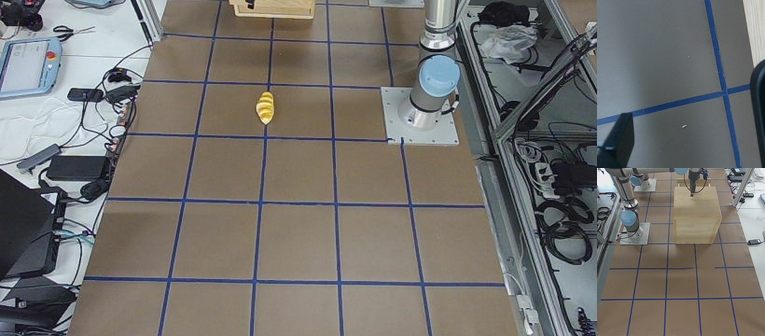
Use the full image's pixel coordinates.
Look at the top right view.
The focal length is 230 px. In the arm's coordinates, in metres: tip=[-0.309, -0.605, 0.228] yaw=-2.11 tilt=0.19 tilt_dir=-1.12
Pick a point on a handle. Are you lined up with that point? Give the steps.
Handle: pixel (760, 113)
Where the gripper would land: (682, 79)
Offset right in the picture ≈ 0.033 m
Offset up in the picture ≈ 0.008 m, ignoring height (the point only appears below the landing spot because of the viewpoint)
Picture right, in the arm's axes = (cos(yaw), sin(yaw)) = (cos(-2.11), sin(-2.11)) = (-0.513, -0.858)
Picture up, in the arm's axes = (-sin(yaw), cos(yaw)) = (0.858, -0.513)
Move = offset right · picture right + offset up · picture up = 0.033 · (-0.513, -0.858) + 0.008 · (0.858, -0.513) = (-0.010, -0.032) m
Target = tip + move = (-0.309, -0.605) + (-0.010, -0.032) = (-0.319, -0.637) m
Length of the move = √((-0.010)² + (-0.032)²) = 0.034 m
Lined up (within 0.02 m)? 0.034 ≥ 0.02, so no
